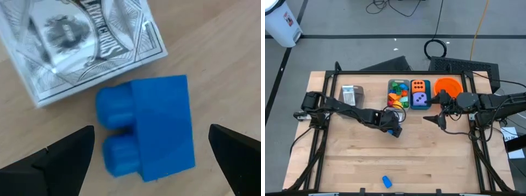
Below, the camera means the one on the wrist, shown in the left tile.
Prompt: How far in the gripper's pointing direction does the white printed packet at (x=76, y=40) lie beyond the fingertips? Measure in inches. Answer in a sentence.
Response: The remaining forward travel before the fingers are even with the white printed packet at (x=76, y=40) is 0.5 inches.

Prompt: vertical offset of the blue brick at (x=146, y=128) from the tool axis in the end effector's frame? Measure in inches. Answer in a sentence.
Response: Relative to where the jaws point in the wrist view, the blue brick at (x=146, y=128) is 0.1 inches up.

Prompt: Lateral shift needed to align the end effector with the white printed packet at (x=76, y=40)? Measure in inches. Answer in a sentence.
Response: To be in line with the white printed packet at (x=76, y=40), the fingertips should slide 1.8 inches to the left.

Prompt: what's the side-to-side gap from the fingers to the blue brick at (x=146, y=128)
Measure in inches. Answer in a sentence.
Response: Relative to the jaws, the side-to-side position of the blue brick at (x=146, y=128) is 0.1 inches to the left.

Prompt: What up/down adjustment of the end effector, in its own frame, centers it on the white printed packet at (x=76, y=40)? Measure in inches. Answer in a sentence.
Response: The vertical component of the white printed packet at (x=76, y=40)'s offset from the gripper axis, in the wrist image, is 2.1 inches up.

